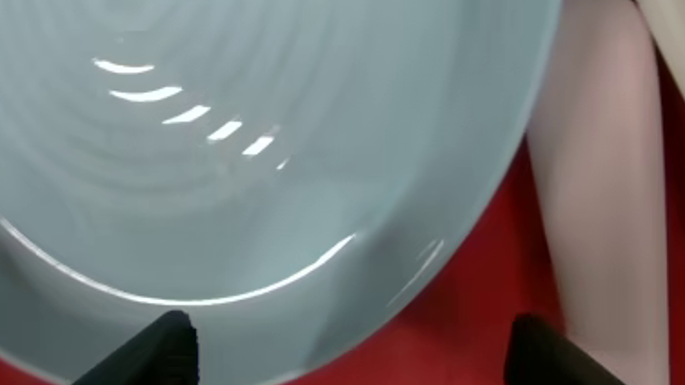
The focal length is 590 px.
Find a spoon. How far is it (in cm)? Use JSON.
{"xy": [596, 131], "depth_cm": 9.8}
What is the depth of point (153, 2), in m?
0.134
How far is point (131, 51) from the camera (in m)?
0.138
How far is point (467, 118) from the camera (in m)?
0.105
